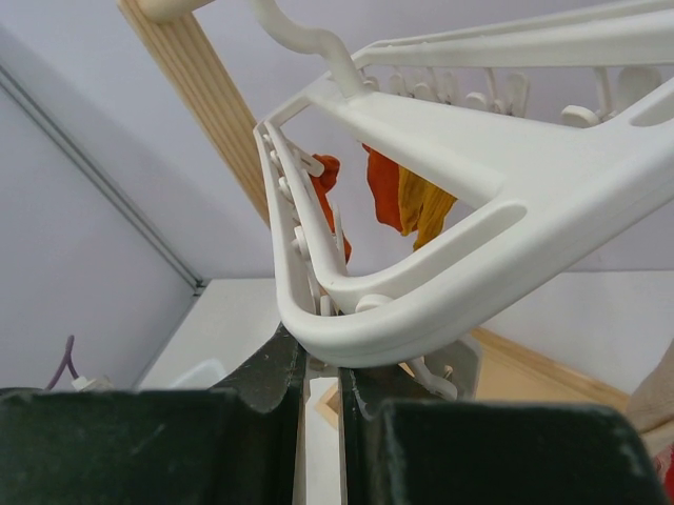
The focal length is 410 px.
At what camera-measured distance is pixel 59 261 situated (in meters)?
0.857

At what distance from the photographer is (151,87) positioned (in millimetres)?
679

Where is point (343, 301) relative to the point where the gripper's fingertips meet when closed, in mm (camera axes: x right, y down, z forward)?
(5, -9, -45)

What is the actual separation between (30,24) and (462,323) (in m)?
0.881

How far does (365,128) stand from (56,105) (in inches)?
34.10

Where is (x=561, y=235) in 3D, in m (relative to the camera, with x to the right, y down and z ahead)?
(0.044, -0.004, 0.081)

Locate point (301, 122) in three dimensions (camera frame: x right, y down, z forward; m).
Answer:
(-0.053, -0.203, 0.627)

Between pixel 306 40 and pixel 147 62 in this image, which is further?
pixel 147 62

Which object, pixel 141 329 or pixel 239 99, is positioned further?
pixel 141 329

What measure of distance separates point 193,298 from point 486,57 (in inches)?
40.87

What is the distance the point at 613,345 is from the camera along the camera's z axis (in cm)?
53.7

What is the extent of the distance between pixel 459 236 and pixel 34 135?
0.994 metres

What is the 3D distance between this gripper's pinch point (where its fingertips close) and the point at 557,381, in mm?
466

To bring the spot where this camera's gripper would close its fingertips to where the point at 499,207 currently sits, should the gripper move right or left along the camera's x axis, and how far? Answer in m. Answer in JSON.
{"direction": "right", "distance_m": 0.041}

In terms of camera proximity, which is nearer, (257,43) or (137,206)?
(257,43)

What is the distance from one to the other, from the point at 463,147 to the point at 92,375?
102.0cm

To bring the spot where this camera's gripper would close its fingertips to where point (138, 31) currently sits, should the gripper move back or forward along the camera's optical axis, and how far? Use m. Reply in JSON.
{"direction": "forward", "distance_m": 0.172}

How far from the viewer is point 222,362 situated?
832mm

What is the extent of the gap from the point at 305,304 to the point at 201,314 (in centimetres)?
93.9

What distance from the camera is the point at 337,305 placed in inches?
4.26

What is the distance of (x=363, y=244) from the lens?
78.5 centimetres

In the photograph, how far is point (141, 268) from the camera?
1.011 m

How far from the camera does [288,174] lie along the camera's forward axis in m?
0.186

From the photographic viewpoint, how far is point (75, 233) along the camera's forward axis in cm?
88.2

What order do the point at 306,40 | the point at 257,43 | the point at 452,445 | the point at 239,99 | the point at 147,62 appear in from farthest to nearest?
the point at 147,62 → the point at 257,43 → the point at 239,99 → the point at 306,40 → the point at 452,445

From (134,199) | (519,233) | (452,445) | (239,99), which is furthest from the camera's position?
(134,199)

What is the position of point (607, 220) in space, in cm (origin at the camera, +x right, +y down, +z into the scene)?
(5.4, -0.7, 8.2)
